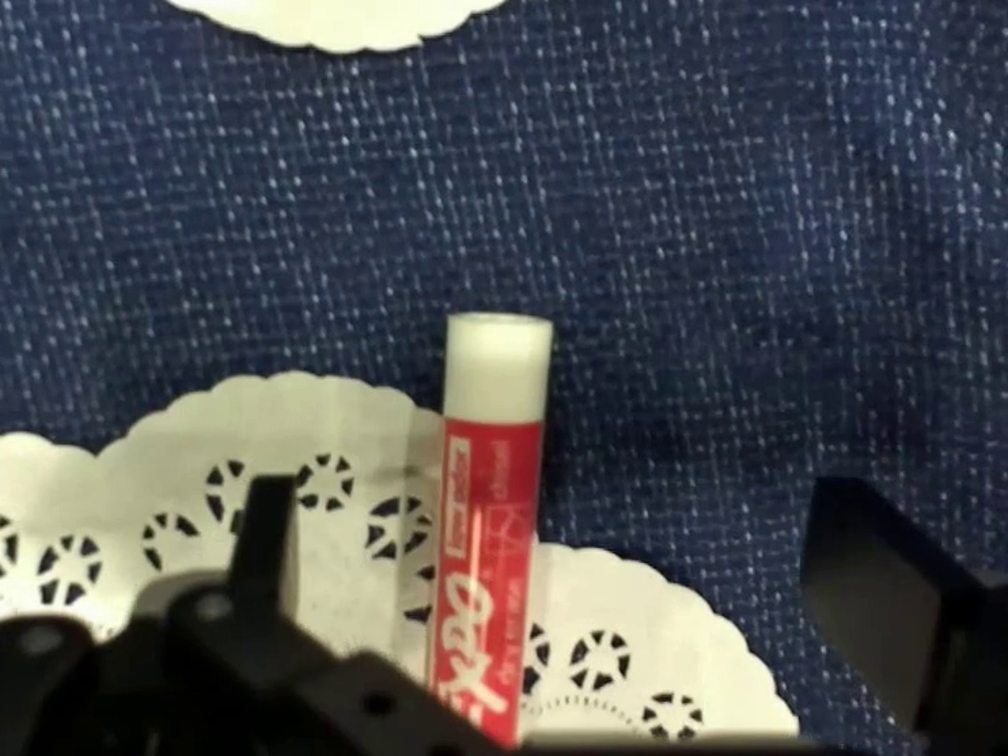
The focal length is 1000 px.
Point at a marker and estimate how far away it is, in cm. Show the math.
Pixel: (492, 498)
Endpoints: (441, 525), (535, 532)
Apparent span = √((535 - 441)² + (532 - 525)²) = 94 px
Physical span ≈ 1.7 cm
Distance from the camera = focal length · physical span / apparent span = 1000 · 1.7 / 94 = 18.1 cm
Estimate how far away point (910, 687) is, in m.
0.094
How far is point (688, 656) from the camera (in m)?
0.193
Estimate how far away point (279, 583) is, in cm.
12.2
